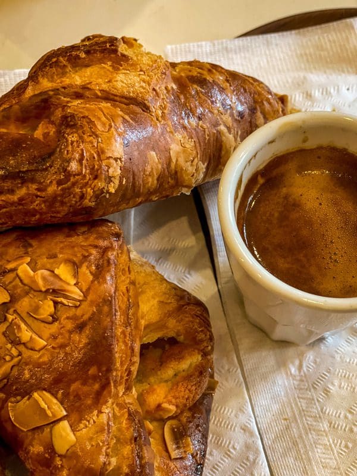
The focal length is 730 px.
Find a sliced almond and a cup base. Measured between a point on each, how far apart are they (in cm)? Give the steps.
Sliced almond: at (35, 410), depth ≈ 24.5 cm
Cup base: at (277, 327), depth ≈ 29.4 cm
Difference across the image ≈ 9.1 cm
Depth difference = 29.4 - 24.5 = 4.9 cm
Distance = √(difference across the image² + depth difference²) = √(9.1² + 4.9²) = 10.3 cm
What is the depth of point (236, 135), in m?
0.313
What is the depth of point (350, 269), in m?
0.271
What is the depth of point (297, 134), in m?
0.285
